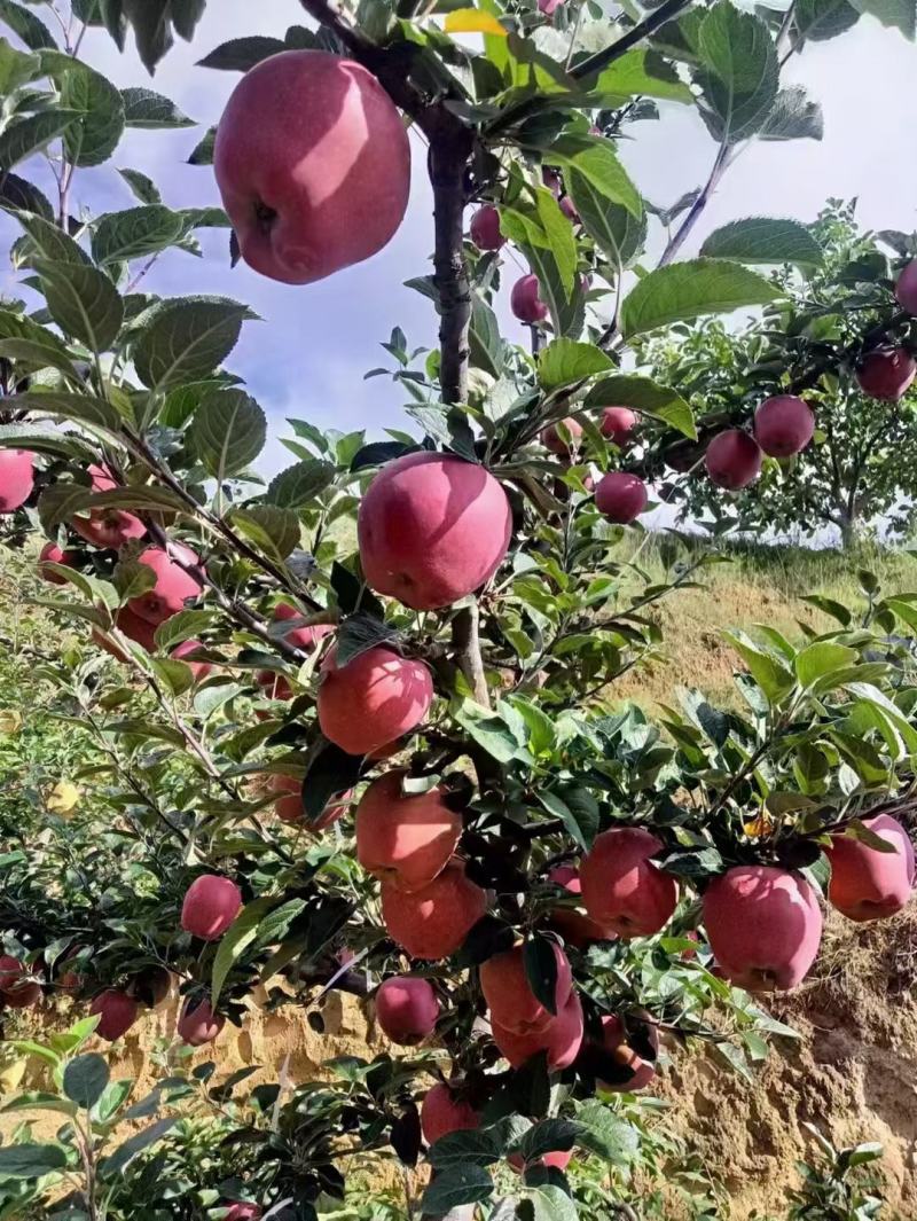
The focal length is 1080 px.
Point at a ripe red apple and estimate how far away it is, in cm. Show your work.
Location: (312, 165)
Endpoints: (310, 53), (314, 280)
Apparent span = √((314 - 310)² + (280 - 53)²) = 227 px
Real span ≈ 9.6 cm
Distance from the camera = focal length × real span / apparent span = 1080 × 9.6 / 227 = 45.7 cm
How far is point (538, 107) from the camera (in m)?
0.463
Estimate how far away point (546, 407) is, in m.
0.522
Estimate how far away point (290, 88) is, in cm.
44.9
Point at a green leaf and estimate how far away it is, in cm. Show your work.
Location: (692, 294)
Endpoints: (621, 307), (767, 280)
Apparent span = √((767 - 621)² + (307 - 280)²) = 148 px
Real span ≈ 6.7 cm
Distance from the camera = focal length × real span / apparent span = 1080 × 6.7 / 148 = 48.9 cm
